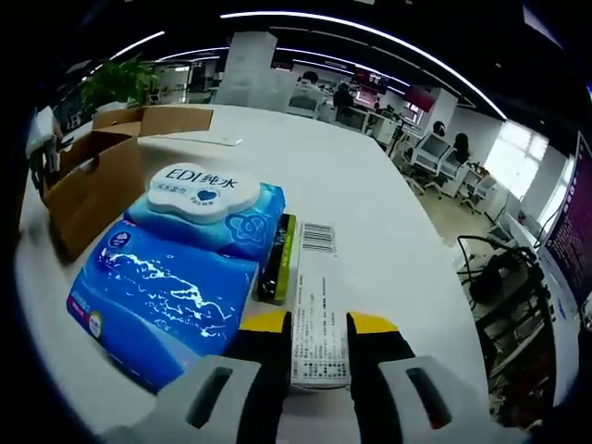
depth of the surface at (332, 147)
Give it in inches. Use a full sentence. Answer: The camera sees the surface at (332, 147) at a depth of 21.1 in.
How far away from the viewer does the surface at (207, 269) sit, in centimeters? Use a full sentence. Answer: The estimated depth of the surface at (207, 269) from the camera is 10.2 cm.
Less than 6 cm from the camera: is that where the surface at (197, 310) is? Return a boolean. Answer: false
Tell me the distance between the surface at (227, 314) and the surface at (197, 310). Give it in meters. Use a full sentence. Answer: The surface at (197, 310) lies at a distance from the surface at (227, 314) of about 0.016 m.
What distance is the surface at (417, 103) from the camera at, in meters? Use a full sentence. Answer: The camera sees the surface at (417, 103) at a depth of 2.427 m.
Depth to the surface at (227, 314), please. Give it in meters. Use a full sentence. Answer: The surface at (227, 314) sits 0.087 m from the camera.
